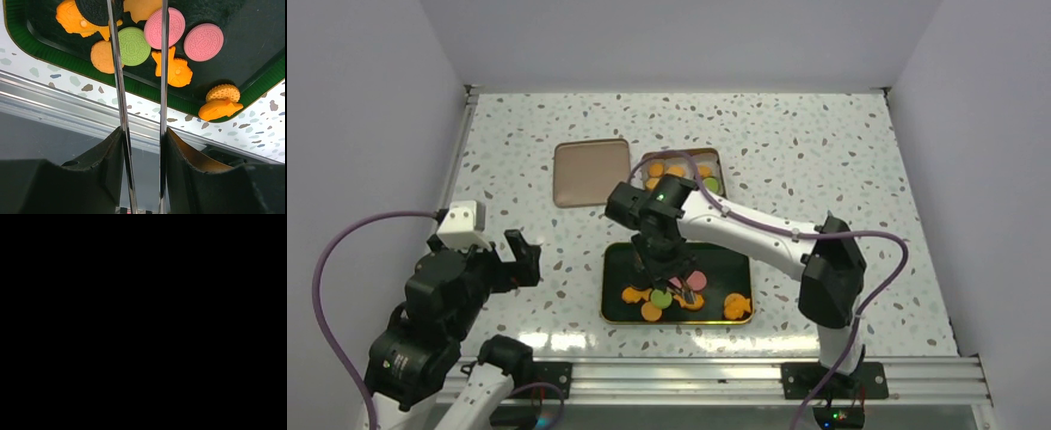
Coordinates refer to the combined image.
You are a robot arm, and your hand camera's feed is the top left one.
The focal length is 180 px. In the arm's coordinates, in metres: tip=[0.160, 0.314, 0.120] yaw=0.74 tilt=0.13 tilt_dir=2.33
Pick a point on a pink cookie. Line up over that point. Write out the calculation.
Pink cookie: at (175, 25)
Where the gripper would land: (145, 66)
Error right in the picture ~ 0.031 m
Error up in the picture ~ 0.057 m
Picture right, in the arm's axes = (cos(yaw), sin(yaw)) = (cos(0.74), sin(0.74)) = (0.738, 0.674)
Picture up, in the arm's axes = (-sin(yaw), cos(yaw)) = (-0.674, 0.738)
Move = error right * picture right + error up * picture up = 0.031 * (0.738, 0.674) + 0.057 * (-0.674, 0.738) = (-0.016, 0.063) m
New position = tip + move = (0.160, 0.314) + (-0.016, 0.063) = (0.144, 0.377) m
Length of the move = sqrt((-0.016)**2 + 0.063**2) = 0.065 m
Already lined up (within 0.02 m)? 0.065 >= 0.02, so no
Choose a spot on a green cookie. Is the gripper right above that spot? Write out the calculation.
Green cookie: at (134, 46)
Where the gripper would land: (145, 66)
Error right in the picture ~ -0.012 m
Error up in the picture ~ 0.034 m
Picture right, in the arm's axes = (cos(yaw), sin(yaw)) = (cos(0.74), sin(0.74)) = (0.738, 0.674)
Picture up, in the arm's axes = (-sin(yaw), cos(yaw)) = (-0.674, 0.738)
Move = error right * picture right + error up * picture up = -0.012 * (0.738, 0.674) + 0.034 * (-0.674, 0.738) = (-0.032, 0.017) m
New position = tip + move = (0.160, 0.314) + (-0.032, 0.017) = (0.128, 0.331) m
Length of the move = sqrt((-0.032)**2 + 0.017**2) = 0.036 m
Lined up (within 0.02 m)? 0.036 >= 0.02, so no
